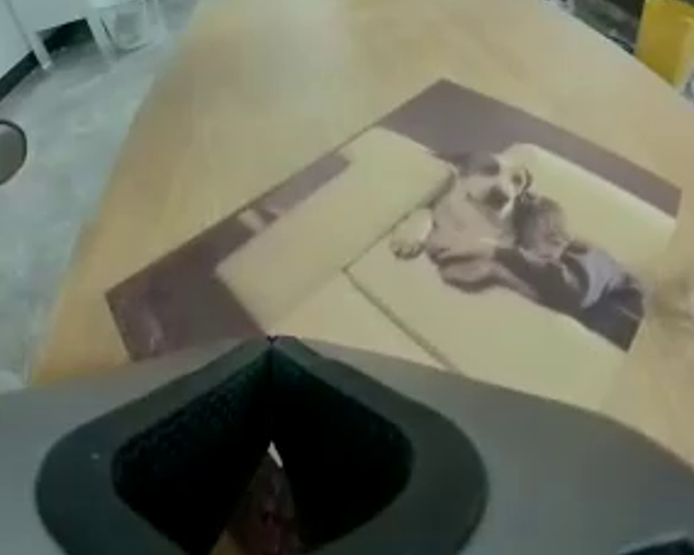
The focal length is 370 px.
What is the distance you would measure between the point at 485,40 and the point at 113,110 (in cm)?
124.9

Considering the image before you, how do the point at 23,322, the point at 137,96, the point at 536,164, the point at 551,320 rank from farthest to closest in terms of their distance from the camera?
the point at 137,96
the point at 23,322
the point at 536,164
the point at 551,320

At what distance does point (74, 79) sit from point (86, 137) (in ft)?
2.033

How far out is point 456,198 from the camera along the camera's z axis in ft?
0.671

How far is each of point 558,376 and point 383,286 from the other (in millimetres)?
85

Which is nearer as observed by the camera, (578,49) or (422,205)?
(422,205)

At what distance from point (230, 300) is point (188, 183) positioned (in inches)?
3.62

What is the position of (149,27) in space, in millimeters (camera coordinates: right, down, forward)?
(-949, -1177, 1327)

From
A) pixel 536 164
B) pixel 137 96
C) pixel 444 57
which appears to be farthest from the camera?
pixel 137 96

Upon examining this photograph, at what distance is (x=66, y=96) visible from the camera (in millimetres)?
1113

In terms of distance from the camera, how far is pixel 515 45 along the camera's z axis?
30.3cm

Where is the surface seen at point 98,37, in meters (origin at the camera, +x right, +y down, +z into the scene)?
(-1.257, -1.159, 1.310)

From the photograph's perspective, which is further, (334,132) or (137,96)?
(137,96)

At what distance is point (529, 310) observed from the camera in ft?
0.556

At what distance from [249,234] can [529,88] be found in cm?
24.5

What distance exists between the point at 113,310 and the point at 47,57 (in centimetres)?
217.3

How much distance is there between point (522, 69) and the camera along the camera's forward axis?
278 millimetres

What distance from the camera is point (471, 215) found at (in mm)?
198

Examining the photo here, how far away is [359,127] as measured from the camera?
240 millimetres

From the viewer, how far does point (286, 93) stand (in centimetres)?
26.5

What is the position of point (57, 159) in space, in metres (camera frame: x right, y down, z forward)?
(-0.911, -0.319, 0.895)

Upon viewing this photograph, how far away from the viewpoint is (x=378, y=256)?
187mm

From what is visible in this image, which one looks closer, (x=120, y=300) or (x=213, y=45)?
(x=120, y=300)
